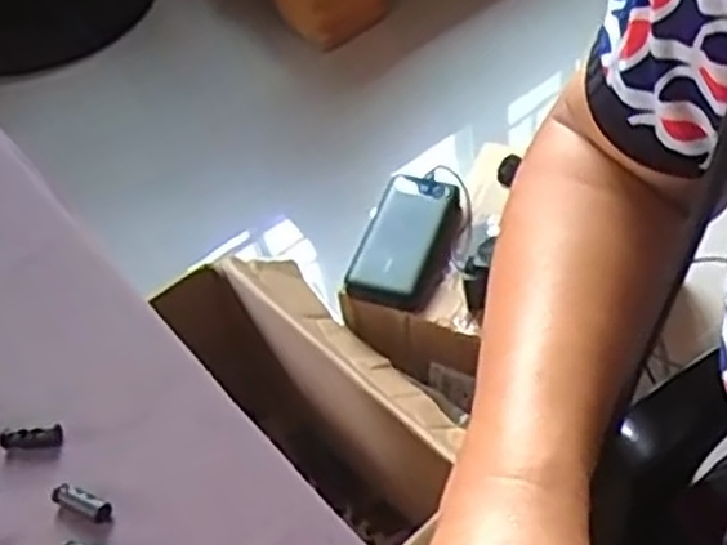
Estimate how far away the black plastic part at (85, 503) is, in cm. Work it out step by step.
Opposite edges: (52, 490), (112, 516)
Physical size ≈ 2.6 cm
Apparent size = √((112 − 52)² + (516 − 490)²) = 65 px
Focal length ≈ 920 px
Distance = focal length × physical size / apparent size = 920 × 2.6 / 65 = 36.8 cm
